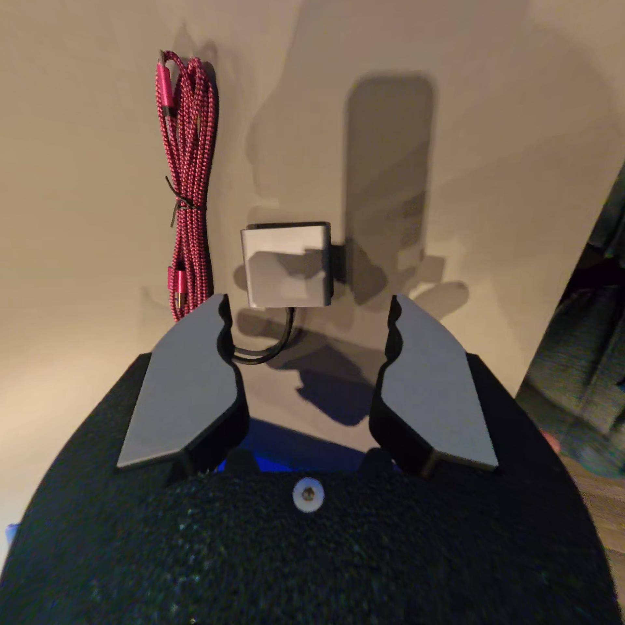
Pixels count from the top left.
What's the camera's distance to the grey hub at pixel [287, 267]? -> 16.8 centimeters
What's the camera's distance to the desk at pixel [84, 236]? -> 20.2 centimeters
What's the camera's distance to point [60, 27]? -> 16.4 centimeters
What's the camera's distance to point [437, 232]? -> 16.2 centimeters
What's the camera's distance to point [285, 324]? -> 19.6 centimeters
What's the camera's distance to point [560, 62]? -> 13.2 centimeters
